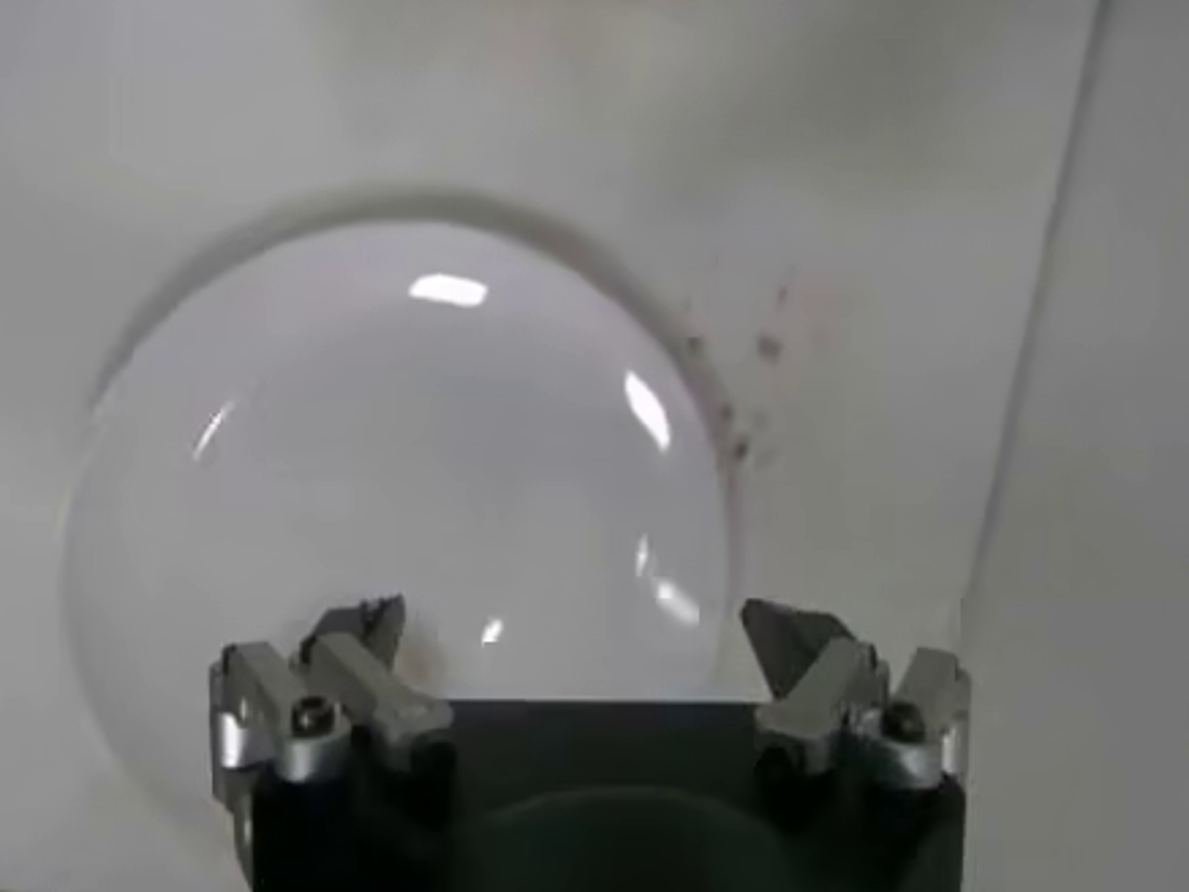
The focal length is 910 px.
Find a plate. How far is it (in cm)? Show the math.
Location: (393, 504)
Opposite edges: (65, 548), (704, 426)
Apparent size = √((704 - 65)² + (548 - 426)²) = 651 px
Actual size ≈ 32.4 cm
Distance from the camera = focal length × actual size / apparent size = 910 × 32.4 / 651 = 45.3 cm
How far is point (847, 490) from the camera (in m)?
0.510
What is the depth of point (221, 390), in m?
0.434
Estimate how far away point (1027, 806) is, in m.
0.428
